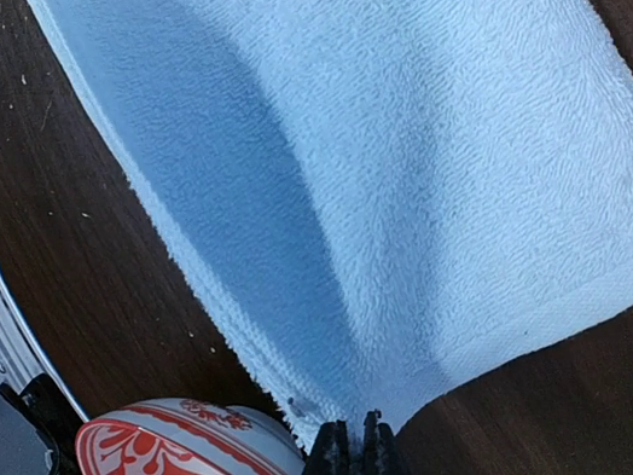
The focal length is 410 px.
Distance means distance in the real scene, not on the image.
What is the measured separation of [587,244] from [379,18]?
3.66 inches

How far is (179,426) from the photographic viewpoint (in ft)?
0.376

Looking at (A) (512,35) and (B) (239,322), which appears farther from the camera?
(B) (239,322)

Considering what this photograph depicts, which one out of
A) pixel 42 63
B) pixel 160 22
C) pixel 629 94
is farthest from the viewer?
pixel 42 63

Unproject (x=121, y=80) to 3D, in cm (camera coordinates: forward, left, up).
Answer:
(14.2, 7.8, 6.1)

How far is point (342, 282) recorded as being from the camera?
0.132 meters

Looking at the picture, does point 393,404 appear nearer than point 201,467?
No

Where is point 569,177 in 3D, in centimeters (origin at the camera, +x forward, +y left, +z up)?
(10.3, -7.4, 1.7)

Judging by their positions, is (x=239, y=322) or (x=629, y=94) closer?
(x=629, y=94)

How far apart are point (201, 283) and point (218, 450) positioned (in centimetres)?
6.3

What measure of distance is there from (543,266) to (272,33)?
113 millimetres

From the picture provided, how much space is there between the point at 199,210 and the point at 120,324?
9.0 centimetres

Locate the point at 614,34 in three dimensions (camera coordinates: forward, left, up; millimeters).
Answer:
(90, -89, 61)

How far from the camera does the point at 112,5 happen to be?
0.446 ft

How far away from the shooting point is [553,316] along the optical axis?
0.115 meters

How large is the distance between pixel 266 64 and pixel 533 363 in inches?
5.34

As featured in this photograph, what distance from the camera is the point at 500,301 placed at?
0.119 meters

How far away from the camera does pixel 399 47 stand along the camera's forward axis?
110 millimetres

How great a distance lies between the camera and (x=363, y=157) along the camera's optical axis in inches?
4.80

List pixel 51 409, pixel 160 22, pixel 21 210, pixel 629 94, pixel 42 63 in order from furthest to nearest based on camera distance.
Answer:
pixel 51 409 → pixel 21 210 → pixel 42 63 → pixel 160 22 → pixel 629 94

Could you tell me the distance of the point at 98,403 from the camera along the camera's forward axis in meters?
0.216

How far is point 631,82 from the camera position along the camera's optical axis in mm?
90

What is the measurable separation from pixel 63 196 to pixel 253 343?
0.125 m
